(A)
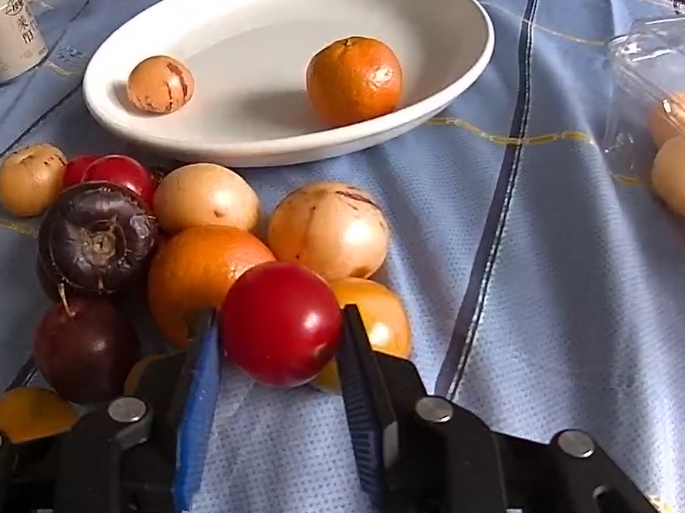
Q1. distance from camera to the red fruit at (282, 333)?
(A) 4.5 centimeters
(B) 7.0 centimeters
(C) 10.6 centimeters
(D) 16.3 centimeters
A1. (C)

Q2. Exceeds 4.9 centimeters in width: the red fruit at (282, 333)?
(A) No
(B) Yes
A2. (A)

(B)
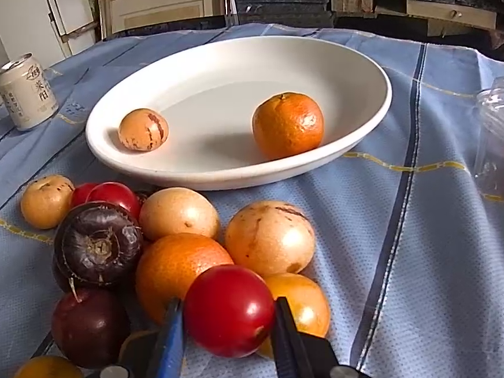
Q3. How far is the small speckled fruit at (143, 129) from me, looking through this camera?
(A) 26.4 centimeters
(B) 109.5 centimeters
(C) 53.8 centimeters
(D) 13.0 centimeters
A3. (A)

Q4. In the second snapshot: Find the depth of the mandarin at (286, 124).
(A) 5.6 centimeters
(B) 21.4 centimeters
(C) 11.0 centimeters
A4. (B)

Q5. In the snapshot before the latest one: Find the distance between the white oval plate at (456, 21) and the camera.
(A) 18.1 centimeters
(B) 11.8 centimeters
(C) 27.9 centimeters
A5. (C)

